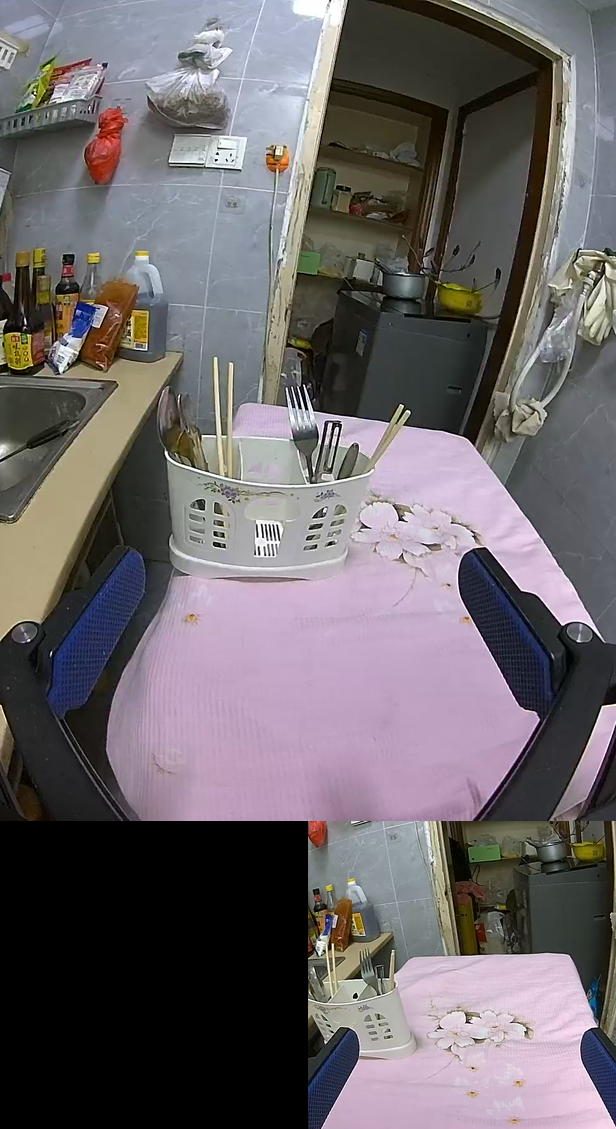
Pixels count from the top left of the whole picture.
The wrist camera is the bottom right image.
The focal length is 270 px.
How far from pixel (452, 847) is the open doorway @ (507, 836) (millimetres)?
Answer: 511 millimetres
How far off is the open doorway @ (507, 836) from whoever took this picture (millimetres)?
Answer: 1977 millimetres
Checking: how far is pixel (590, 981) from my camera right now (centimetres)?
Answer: 144.9 centimetres
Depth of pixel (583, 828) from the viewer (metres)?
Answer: 1.513 metres
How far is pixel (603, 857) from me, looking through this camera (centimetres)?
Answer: 121.2 centimetres
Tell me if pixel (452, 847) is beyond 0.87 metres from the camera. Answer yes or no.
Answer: yes
